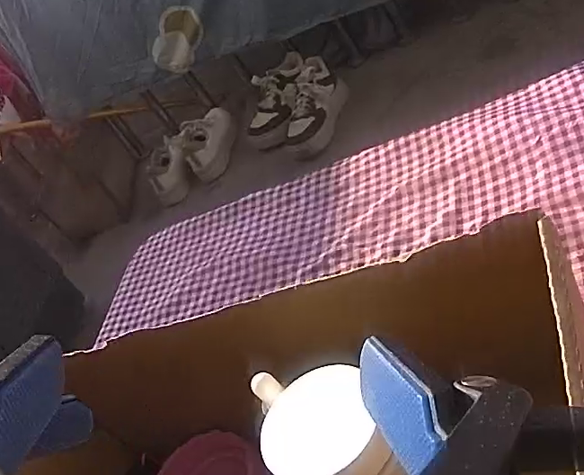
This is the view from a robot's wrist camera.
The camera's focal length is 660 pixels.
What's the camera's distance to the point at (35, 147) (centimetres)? 181.2 centimetres.
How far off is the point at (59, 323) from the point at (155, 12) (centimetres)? 74.7 centimetres.
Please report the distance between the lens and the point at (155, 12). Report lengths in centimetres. 149.3 centimetres.
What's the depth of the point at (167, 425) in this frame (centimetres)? 37.1 centimetres.
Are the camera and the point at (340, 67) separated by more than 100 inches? No.
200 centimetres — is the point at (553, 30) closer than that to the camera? Yes.
